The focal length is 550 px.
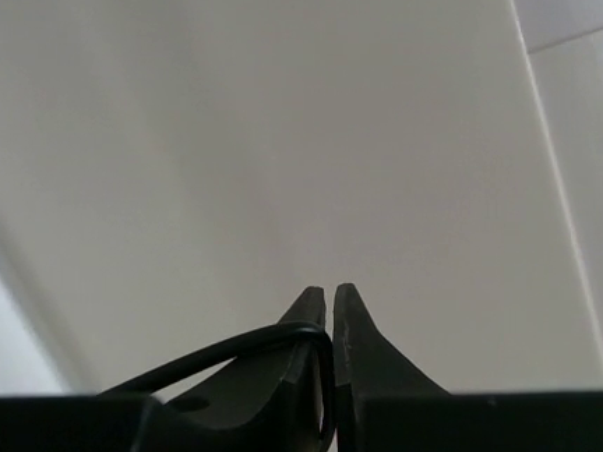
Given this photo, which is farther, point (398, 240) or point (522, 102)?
point (398, 240)

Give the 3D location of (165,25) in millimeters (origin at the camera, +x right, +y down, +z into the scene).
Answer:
(-114, -170, 477)

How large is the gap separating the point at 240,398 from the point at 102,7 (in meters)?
0.483

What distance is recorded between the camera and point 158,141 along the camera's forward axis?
518mm

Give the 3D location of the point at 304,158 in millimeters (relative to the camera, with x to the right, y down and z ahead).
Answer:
(4, -61, 497)

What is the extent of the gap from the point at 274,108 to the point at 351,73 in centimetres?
7.4

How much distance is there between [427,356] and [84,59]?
42.6cm

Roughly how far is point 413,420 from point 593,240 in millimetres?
520

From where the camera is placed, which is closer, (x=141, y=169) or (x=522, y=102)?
(x=522, y=102)

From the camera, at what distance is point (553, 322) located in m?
0.510

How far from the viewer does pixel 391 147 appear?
479 mm

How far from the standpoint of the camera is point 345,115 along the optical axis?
476 mm

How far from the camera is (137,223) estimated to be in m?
0.554

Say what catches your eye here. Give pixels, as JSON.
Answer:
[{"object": "thin black cable", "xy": [229, 349]}]

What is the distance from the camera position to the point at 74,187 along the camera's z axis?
553 mm

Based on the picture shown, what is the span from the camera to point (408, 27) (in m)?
0.441

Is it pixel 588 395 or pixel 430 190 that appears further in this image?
pixel 430 190

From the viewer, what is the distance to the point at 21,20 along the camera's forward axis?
500 millimetres
